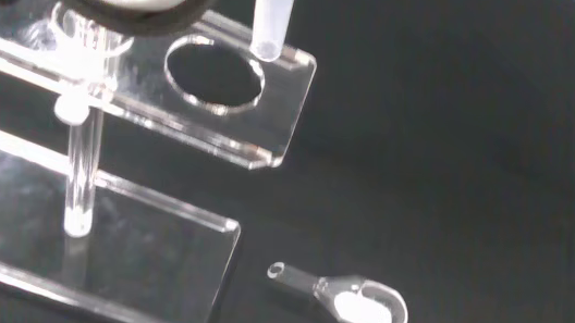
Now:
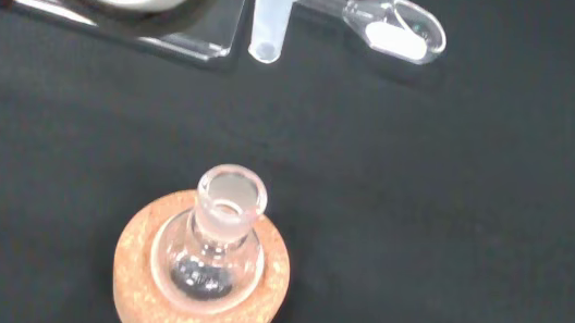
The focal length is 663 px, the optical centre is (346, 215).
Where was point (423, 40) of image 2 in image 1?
[388, 312]
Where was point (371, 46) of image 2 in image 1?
[339, 319]
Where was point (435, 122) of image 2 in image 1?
out of view
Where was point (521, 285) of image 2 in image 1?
out of view
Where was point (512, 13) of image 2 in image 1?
[476, 278]
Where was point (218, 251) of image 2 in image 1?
out of view
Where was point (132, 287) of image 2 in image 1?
out of view
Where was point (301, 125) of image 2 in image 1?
out of view
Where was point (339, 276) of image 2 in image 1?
out of view
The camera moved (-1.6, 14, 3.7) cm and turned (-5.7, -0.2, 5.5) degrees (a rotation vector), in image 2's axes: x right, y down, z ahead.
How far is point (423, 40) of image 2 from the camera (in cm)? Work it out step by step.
In image 1: (388, 312)
Lens distortion: small
Without the rotation = (388, 312) rotated by (5.7, 0.2, -5.5) degrees = (396, 241)
Parallax in y = 241 − 40 = 201 px
Pixels from centre = 241 − 215 = 26 px
Depth = (focal length × move down − pixels from centre × move ahead) / parallax = (663 × 14 − 26 × 3.7) / 201 = (9282 − 96.2) / 201 = 9185.8 / 201 = 45.7 cm
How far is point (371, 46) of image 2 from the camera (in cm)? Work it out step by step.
In image 1: (339, 319)
Lens distortion: small
Without the rotation = (339, 319) rotated by (5.7, 0.2, -5.5) degrees = (348, 252)
Parallax in y = 252 − 46 = 206 px
Pixels from centre = 252 − 215 = 37 px
Depth = (focal length × move down − pixels from centre × move ahead) / parallax = (663 × 14 − 37 × 3.7) / 206 = (9282 − 136.9) / 206 = 9145.1 / 206 = 44.4 cm
